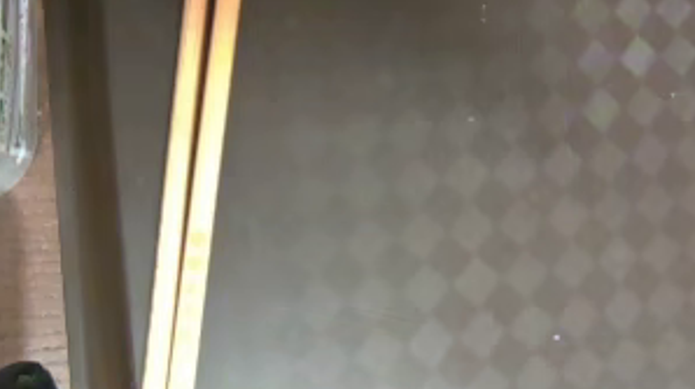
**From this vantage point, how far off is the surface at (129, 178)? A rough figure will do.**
9 inches

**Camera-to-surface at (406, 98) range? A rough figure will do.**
10 inches

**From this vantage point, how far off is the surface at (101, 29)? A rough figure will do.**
9 inches

